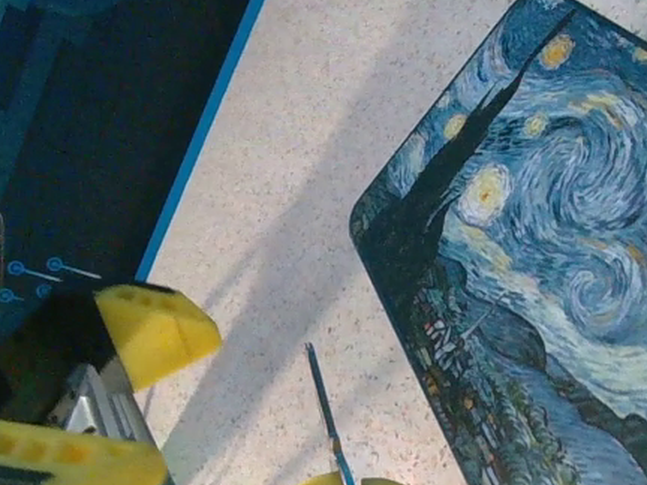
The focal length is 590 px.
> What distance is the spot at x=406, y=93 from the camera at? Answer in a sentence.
Along the camera's viewing axis, the spot at x=406, y=93 is 41.0 centimeters out.
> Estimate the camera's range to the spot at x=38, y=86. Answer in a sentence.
The spot at x=38, y=86 appears at a camera distance of 69.3 centimeters.
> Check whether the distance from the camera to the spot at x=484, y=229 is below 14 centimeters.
No.
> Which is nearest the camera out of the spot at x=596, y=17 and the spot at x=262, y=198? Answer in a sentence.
Comparing the spot at x=596, y=17 with the spot at x=262, y=198, the nearer to the camera is the spot at x=596, y=17.
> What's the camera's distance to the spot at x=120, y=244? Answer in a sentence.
The distance between the lens and the spot at x=120, y=244 is 77.9 centimeters.
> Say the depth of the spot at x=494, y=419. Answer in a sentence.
From the look of it, the spot at x=494, y=419 is 17.7 centimeters from the camera.
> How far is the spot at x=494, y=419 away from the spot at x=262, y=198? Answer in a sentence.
The spot at x=494, y=419 and the spot at x=262, y=198 are 38.5 centimeters apart.
